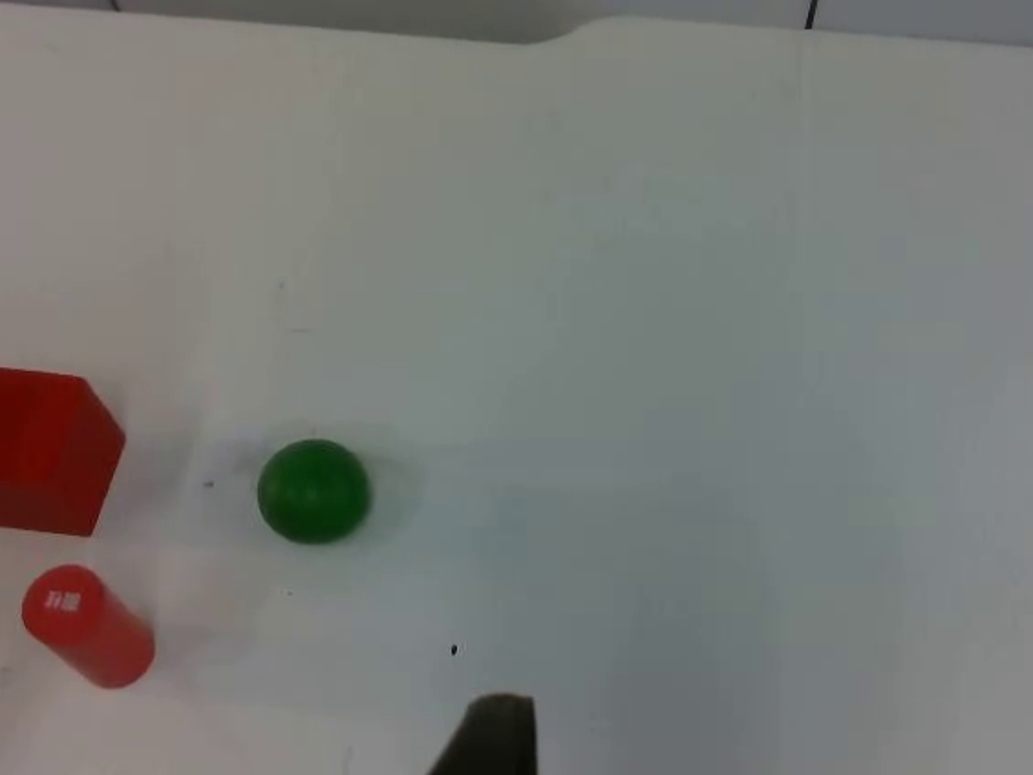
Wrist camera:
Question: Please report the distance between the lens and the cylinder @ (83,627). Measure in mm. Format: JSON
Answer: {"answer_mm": 388}

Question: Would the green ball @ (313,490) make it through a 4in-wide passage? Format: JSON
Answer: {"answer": true}

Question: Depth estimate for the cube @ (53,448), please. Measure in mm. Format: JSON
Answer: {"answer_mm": 431}

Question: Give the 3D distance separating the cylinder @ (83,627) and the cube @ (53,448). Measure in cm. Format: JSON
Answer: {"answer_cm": 8.2}

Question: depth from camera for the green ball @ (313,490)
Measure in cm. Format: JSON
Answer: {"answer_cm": 44.1}

